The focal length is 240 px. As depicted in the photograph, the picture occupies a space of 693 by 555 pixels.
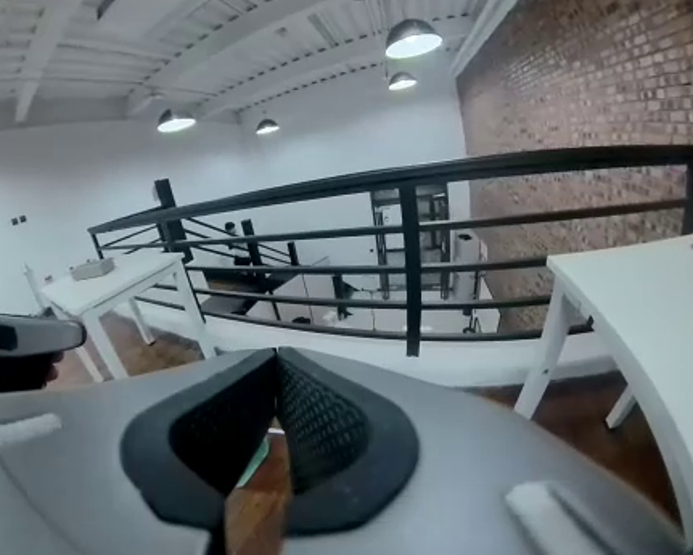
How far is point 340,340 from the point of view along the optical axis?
54.52 inches

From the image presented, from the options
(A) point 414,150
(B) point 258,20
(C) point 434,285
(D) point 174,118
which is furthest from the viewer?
(C) point 434,285

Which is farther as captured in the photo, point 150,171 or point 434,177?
point 150,171

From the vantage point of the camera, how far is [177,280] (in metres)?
1.016

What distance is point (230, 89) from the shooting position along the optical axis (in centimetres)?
341.3

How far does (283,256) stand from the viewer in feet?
19.367

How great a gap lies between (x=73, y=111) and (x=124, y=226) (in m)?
2.651

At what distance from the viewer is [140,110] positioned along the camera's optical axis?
2.303 meters

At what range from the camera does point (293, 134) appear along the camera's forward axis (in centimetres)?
516.5

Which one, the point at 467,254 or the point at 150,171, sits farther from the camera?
the point at 467,254

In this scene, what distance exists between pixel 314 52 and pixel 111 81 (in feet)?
10.464

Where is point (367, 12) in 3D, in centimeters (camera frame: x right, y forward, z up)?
(51.0, 207.9, 329.4)

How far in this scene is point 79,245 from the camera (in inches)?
80.46

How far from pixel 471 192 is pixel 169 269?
5950mm

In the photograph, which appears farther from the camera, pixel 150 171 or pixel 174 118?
pixel 150 171

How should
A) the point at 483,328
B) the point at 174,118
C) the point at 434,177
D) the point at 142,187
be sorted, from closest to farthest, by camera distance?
the point at 434,177
the point at 174,118
the point at 142,187
the point at 483,328

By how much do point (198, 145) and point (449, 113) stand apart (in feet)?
17.737

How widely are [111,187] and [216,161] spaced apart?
2.561 m

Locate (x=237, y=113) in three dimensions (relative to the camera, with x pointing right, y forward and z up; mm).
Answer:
(-2646, 4882, 4177)

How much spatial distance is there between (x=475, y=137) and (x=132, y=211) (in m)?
6.228

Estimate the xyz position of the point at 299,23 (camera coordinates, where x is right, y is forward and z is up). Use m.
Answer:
(-0.380, 2.000, 3.099)

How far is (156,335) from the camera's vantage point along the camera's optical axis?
5.187ft

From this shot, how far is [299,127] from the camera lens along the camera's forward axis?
506.3cm
